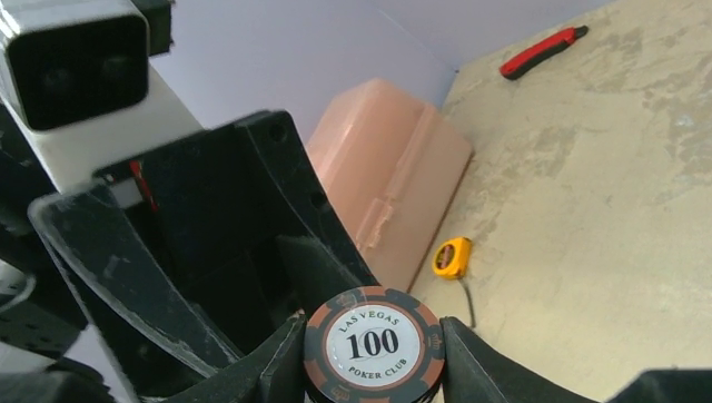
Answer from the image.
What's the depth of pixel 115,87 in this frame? The camera is 0.173 m from pixel 115,87.
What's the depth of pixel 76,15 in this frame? The camera is 0.148 m from pixel 76,15.
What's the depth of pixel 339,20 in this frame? The camera is 0.944 m from pixel 339,20.
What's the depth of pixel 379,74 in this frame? The camera is 0.979 m from pixel 379,74.
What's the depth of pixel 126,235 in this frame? The camera is 0.162 m from pixel 126,235.
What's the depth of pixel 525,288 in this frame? The camera is 0.558 m from pixel 525,288.
